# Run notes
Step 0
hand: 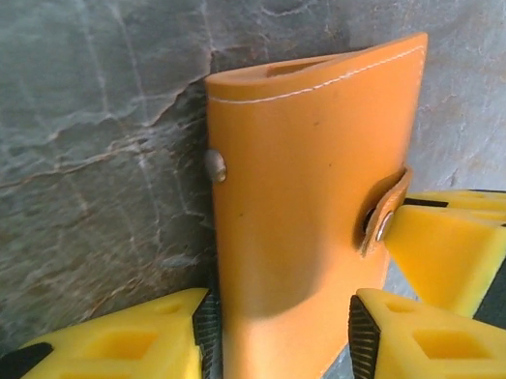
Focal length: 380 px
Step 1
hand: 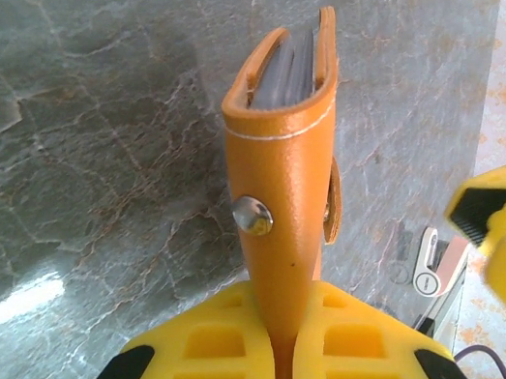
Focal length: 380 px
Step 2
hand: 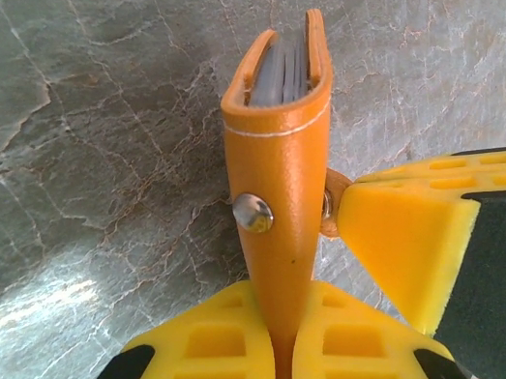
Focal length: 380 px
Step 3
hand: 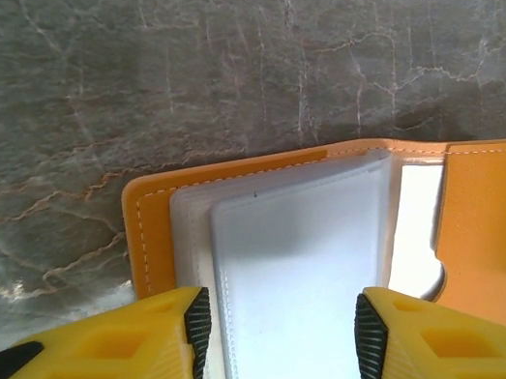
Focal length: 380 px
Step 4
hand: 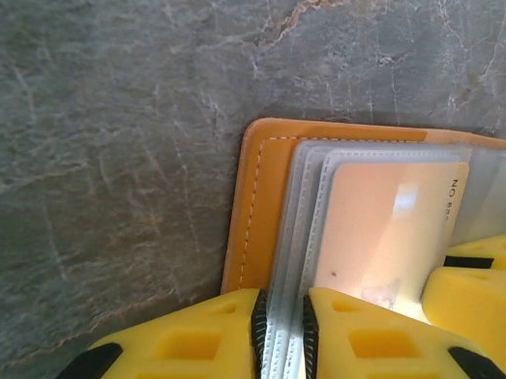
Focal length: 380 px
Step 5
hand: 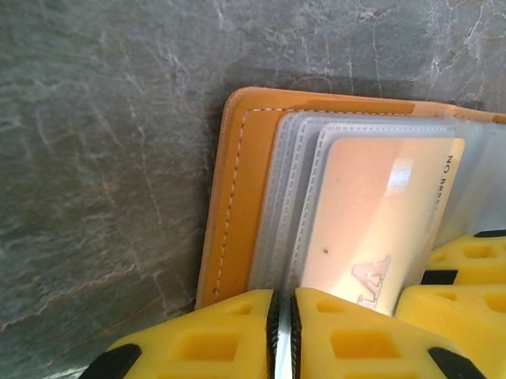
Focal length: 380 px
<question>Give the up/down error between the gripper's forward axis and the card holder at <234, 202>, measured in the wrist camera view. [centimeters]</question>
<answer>up by 3.2 cm</answer>
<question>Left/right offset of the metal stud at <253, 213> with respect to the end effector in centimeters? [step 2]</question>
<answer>left by 0.4 cm</answer>
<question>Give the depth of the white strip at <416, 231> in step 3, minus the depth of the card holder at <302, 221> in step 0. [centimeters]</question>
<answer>5.3 cm</answer>
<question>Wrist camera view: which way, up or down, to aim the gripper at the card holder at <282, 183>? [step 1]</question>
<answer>up</answer>
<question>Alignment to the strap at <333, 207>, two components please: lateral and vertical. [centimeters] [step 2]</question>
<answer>right by 1.4 cm / up by 1.3 cm</answer>
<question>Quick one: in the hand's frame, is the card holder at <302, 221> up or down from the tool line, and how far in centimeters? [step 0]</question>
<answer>up by 2.3 cm</answer>
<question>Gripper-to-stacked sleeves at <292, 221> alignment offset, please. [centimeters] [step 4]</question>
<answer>right by 0.2 cm / up by 2.2 cm</answer>
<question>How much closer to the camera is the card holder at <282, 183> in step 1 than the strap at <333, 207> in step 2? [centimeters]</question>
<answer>5.7 cm</answer>
